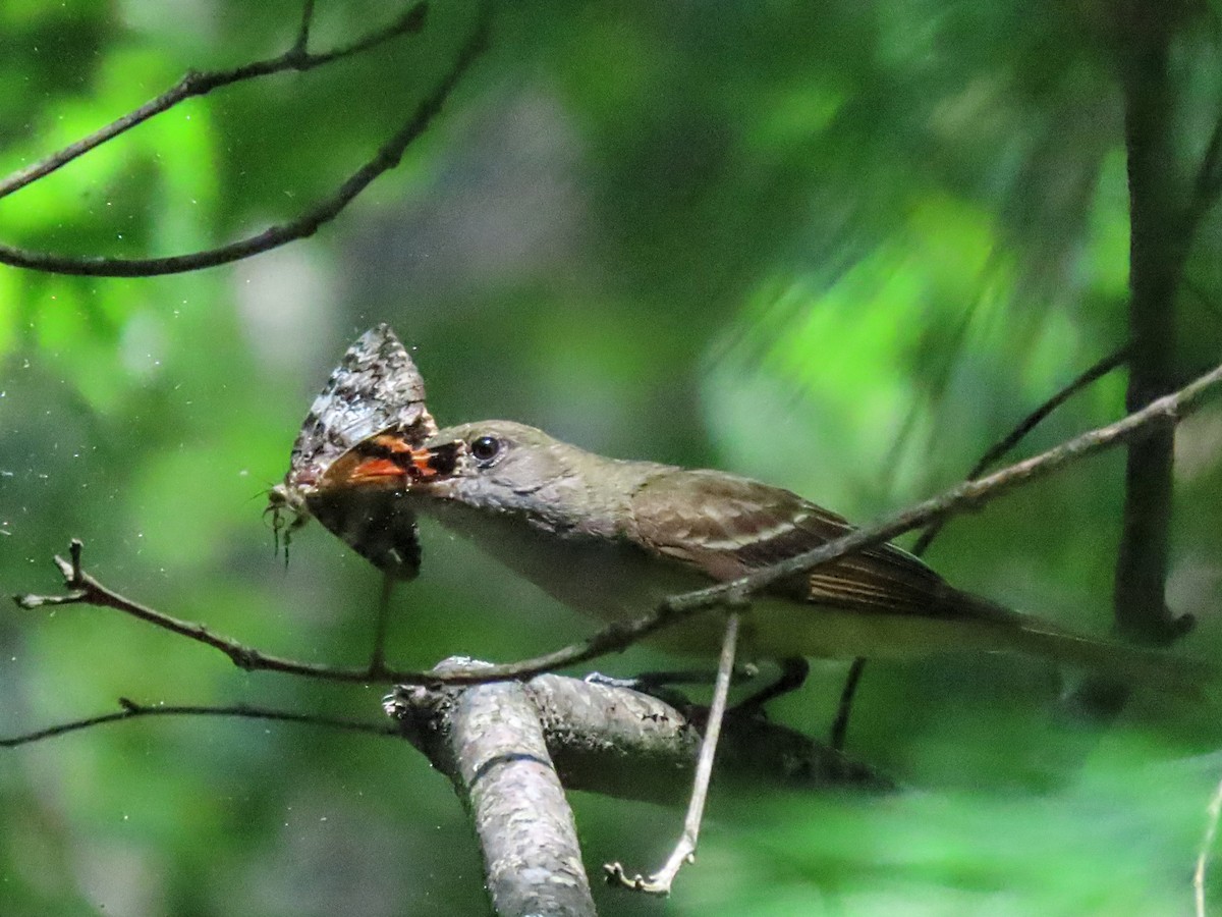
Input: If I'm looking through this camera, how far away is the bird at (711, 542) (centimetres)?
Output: In this image, the depth of the bird at (711, 542) is roughly 42.2 cm.
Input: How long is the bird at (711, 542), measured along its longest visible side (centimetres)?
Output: A ruler laid along the bird at (711, 542) would read about 19.0 cm.
